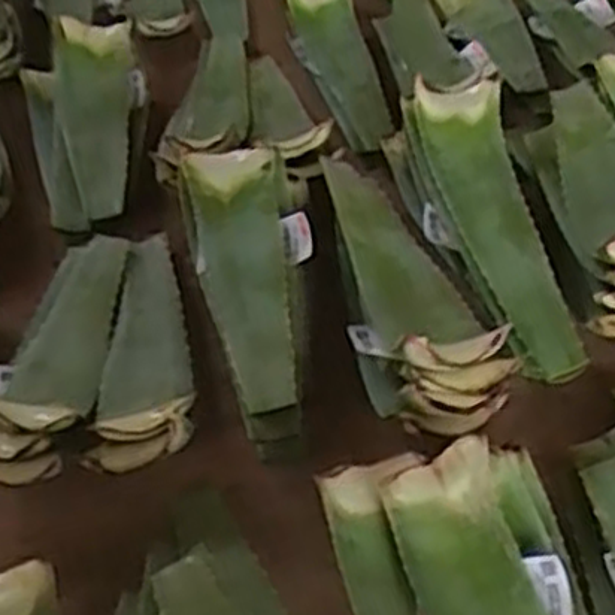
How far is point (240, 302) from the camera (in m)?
1.079
